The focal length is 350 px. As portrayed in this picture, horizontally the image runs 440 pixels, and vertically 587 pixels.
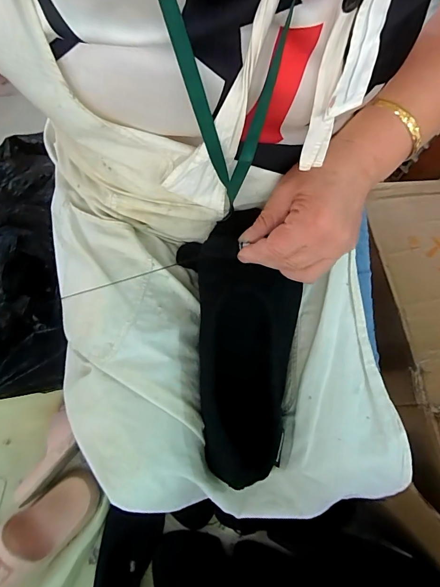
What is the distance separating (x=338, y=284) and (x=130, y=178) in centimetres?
22.4

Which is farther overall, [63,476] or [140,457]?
[63,476]

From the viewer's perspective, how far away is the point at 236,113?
20.6cm

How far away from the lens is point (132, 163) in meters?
0.28

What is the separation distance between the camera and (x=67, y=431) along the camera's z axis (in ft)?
2.11

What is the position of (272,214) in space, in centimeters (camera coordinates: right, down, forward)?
(4.4, -6.7, 29.8)

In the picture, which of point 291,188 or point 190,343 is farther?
point 190,343

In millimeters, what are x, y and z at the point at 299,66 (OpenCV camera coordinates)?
(43, -124, 186)

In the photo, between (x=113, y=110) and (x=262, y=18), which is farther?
(x=113, y=110)

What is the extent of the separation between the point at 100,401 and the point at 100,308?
8.5 cm

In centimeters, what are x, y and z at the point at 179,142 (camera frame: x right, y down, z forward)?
(-2.9, -10.8, 24.5)

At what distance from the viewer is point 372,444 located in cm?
32.2

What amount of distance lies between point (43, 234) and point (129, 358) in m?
0.46

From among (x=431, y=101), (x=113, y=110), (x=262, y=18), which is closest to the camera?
(x=262, y=18)

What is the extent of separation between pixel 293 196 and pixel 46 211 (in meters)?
0.57

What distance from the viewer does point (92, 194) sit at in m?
0.36

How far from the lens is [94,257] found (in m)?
0.37

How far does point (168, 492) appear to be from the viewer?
1.053ft

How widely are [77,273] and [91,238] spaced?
0.04 metres

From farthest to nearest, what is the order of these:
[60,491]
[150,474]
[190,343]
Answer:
[60,491], [190,343], [150,474]

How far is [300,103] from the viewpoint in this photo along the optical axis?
0.677 feet

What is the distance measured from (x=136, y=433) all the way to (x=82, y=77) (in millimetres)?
273

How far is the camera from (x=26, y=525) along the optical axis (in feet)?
2.12
